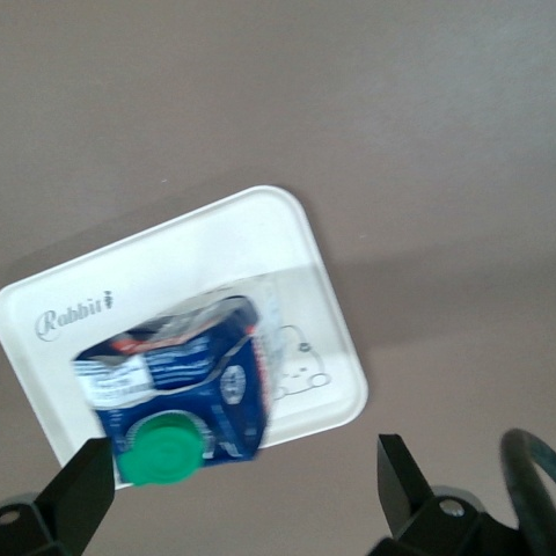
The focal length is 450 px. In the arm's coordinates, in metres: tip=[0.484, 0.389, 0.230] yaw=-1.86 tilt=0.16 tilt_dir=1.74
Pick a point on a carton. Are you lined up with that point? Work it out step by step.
Carton: pixel (192, 388)
Going straight down, the gripper lands at: (297, 300)
Error right in the image ~ -0.026 m
Error up in the image ~ 0.010 m, after correcting for the viewing angle (in raw pixels, the point is below the landing spot)
Image right, in the arm's axes = (cos(yaw), sin(yaw)) = (cos(-1.86), sin(-1.86)) = (-0.285, -0.958)
Image up, in the arm's axes = (-sin(yaw), cos(yaw)) = (0.958, -0.285)
Move = error right * image right + error up * image up = -0.026 * (-0.285, -0.958) + 0.010 * (0.958, -0.285) = (0.017, 0.022) m
Goal = tip + move = (0.484, 0.389) + (0.017, 0.022) = (0.501, 0.411) m
Distance to move = sqrt(0.017**2 + 0.022**2) = 0.028 m
Lined up (within 0.02 m)? 0.028 >= 0.02, so no
